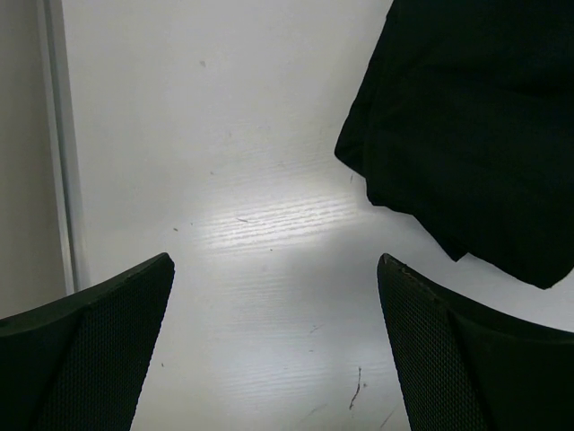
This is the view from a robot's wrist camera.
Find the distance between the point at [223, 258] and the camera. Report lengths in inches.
14.0 in

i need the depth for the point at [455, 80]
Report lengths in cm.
28.1 cm

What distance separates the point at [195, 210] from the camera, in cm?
36.2 cm

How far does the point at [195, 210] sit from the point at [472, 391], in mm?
322 mm

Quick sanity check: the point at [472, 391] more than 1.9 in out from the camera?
yes

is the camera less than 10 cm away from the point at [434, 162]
no

